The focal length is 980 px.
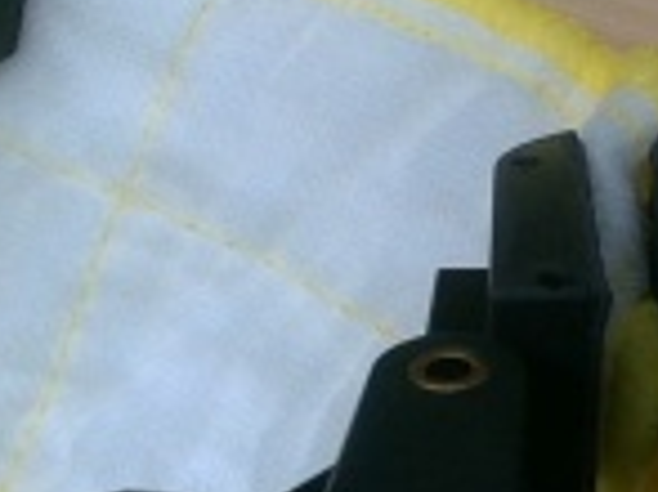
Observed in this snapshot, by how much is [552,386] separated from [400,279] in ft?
0.09

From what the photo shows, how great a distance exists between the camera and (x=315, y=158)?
0.10m

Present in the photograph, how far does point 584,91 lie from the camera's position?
0.09 m

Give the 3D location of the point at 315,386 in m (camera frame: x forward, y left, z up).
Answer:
(0.101, 0.001, -0.014)

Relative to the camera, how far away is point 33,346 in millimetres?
116

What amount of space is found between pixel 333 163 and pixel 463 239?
0.02 meters

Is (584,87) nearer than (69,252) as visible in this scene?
Yes

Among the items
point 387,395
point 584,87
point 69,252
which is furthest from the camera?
point 69,252

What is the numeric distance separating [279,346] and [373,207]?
0.02 meters

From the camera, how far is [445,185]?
0.321ft

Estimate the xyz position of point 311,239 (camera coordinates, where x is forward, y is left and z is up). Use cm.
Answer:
(10.4, 0.1, 0.1)

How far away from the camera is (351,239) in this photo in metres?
0.10

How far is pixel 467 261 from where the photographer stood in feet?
0.31

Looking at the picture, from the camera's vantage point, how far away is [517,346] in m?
0.07

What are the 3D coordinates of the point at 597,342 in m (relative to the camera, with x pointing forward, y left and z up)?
(0.071, -0.020, -0.007)

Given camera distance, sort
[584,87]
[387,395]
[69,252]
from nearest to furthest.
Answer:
[387,395]
[584,87]
[69,252]

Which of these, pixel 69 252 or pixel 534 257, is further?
pixel 69 252

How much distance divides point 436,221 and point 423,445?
39 millimetres

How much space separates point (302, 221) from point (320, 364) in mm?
15

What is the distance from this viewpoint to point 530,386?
0.07 m

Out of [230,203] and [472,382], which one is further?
[230,203]

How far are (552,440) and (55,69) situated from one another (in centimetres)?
7.6

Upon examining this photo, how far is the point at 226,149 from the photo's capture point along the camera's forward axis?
0.11 meters
